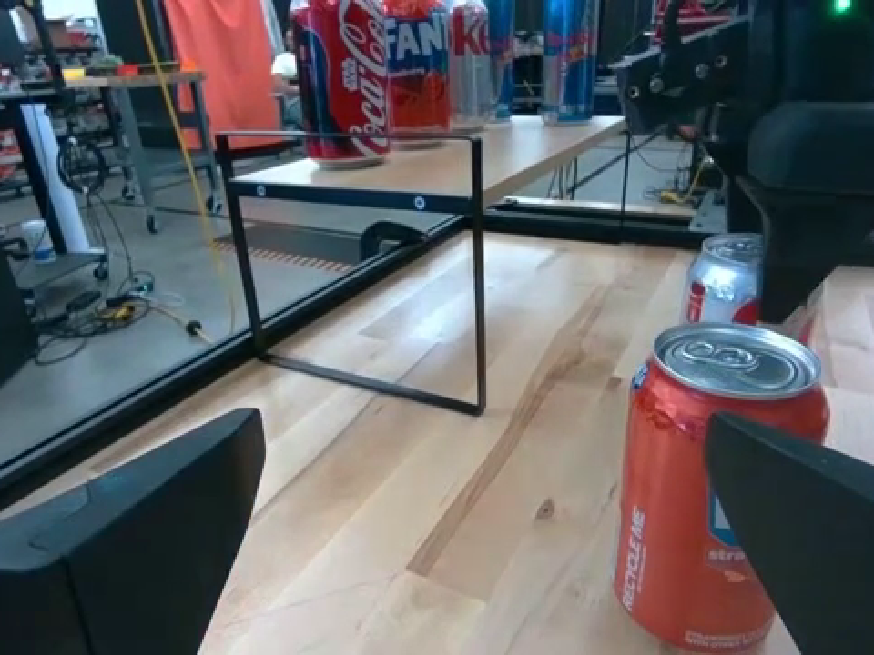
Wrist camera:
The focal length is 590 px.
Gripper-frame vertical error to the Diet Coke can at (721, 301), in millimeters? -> 30 millimeters down
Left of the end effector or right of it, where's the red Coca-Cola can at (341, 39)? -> left
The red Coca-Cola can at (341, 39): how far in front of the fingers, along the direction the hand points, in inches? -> 13.3 inches
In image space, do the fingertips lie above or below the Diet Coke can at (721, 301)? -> below
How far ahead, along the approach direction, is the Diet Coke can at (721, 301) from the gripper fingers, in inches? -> 7.4 inches
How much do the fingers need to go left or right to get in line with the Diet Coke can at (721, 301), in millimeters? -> 135 millimeters to the right
